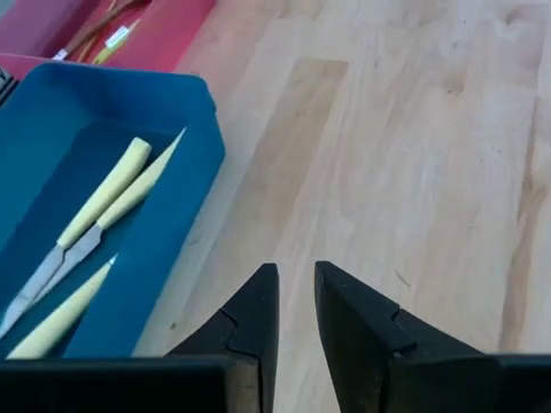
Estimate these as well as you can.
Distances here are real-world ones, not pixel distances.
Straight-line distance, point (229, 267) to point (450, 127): 7 in.
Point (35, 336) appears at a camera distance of 10 in.
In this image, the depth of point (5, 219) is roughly 12 in.
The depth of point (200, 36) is 15 in.
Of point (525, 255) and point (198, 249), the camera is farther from point (198, 249).
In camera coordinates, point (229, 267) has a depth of 10 in.
